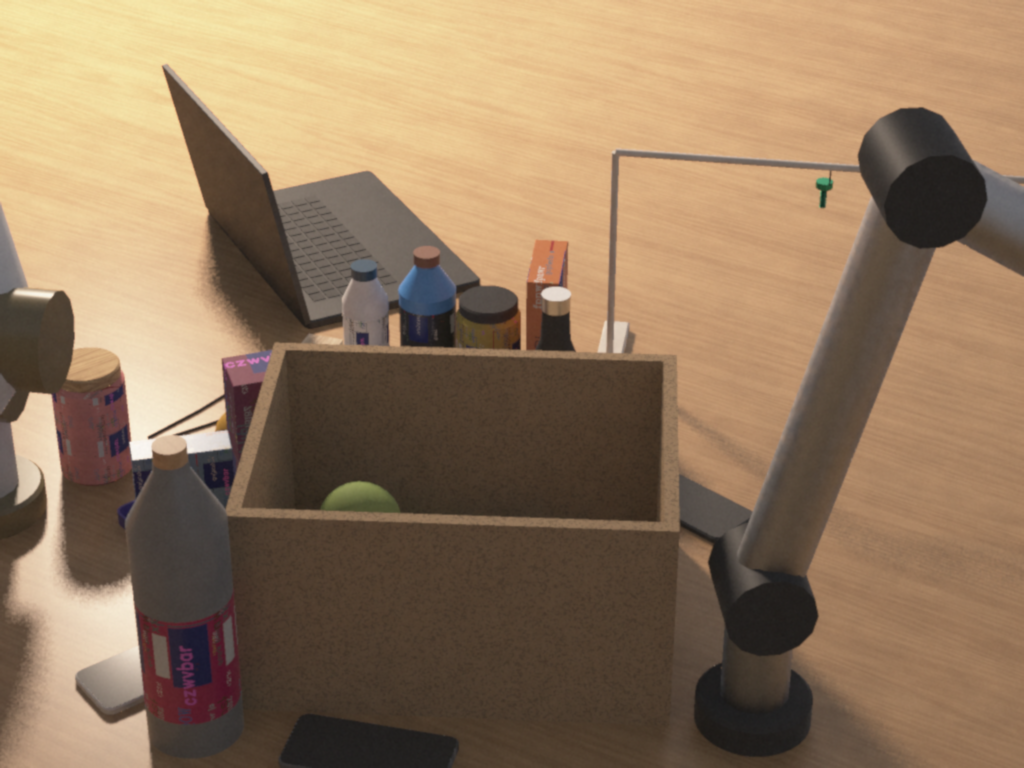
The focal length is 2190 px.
### At what distance from the camera does the laptop at pixel 310,219 appear? [meters]
2.86 m.

### At what distance from the camera does the bottle at pixel 427,303 appear? [meters]
2.47 m.

### At what distance from the camera does the phone at pixel 363,746 appear? [meters]
1.99 m.

